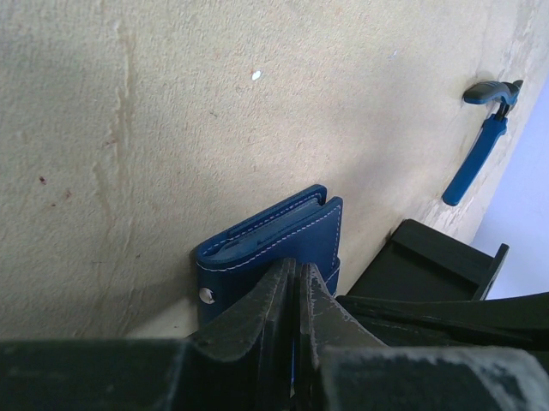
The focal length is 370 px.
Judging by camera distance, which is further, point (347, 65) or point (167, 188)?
point (347, 65)

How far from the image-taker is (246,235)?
142 mm

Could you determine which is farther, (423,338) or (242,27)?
(423,338)

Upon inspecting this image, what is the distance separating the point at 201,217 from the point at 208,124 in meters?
0.032

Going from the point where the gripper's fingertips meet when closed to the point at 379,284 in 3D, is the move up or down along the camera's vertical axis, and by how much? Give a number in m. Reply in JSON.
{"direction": "down", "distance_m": 0.033}

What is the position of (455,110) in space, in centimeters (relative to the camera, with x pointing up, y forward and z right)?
(7.7, 28.4, 14.7)

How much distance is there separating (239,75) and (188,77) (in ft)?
0.060

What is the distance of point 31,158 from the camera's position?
84 millimetres

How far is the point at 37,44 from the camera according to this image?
7.6 centimetres

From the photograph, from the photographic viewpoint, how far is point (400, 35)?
17.2 centimetres

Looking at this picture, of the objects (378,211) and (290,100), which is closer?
(290,100)

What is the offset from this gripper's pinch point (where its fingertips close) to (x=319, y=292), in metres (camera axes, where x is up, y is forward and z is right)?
(0.000, -0.043, 0.004)

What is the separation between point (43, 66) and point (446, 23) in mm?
209

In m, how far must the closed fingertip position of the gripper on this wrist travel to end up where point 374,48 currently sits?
0.103

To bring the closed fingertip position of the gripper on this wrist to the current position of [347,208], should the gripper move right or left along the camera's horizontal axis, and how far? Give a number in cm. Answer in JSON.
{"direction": "right", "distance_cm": 3.3}

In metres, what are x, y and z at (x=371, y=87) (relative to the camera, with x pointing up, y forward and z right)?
(0.057, 0.174, 0.047)

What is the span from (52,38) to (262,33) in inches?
2.25

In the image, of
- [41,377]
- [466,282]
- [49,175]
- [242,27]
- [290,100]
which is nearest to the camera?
[41,377]

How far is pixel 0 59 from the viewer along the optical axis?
7.3 cm

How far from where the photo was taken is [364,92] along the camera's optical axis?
0.171 metres

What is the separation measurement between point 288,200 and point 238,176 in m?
0.033

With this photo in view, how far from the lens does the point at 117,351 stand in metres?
0.034

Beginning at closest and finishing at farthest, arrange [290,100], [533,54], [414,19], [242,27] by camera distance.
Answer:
[242,27]
[290,100]
[414,19]
[533,54]

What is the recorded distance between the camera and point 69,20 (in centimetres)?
7.8

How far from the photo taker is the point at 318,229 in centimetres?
16.1

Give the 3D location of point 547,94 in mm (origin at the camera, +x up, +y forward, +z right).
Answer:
(201, 614, 493)
